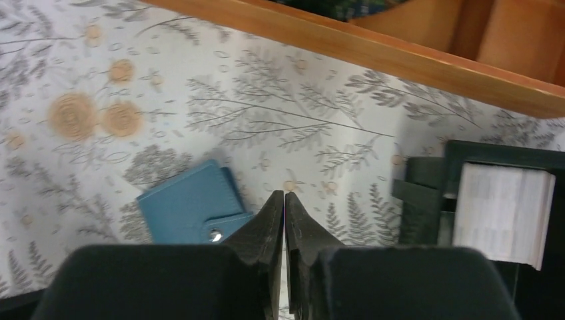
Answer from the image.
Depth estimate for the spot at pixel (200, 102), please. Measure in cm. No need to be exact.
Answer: About 23 centimeters.
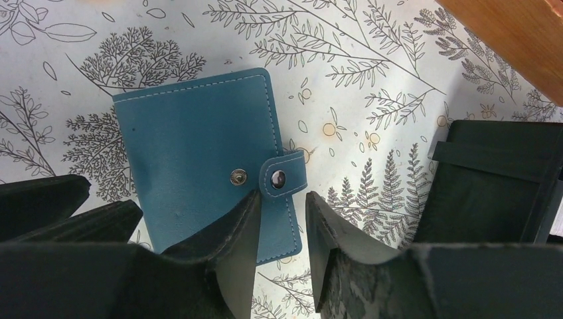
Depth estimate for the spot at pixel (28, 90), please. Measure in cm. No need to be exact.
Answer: About 13 centimeters.
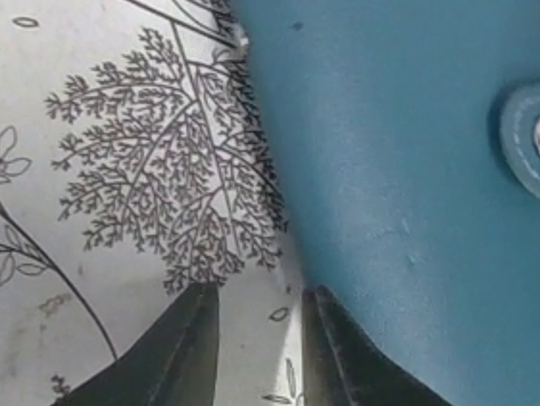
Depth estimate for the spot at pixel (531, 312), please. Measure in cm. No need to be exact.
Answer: About 16 centimeters.
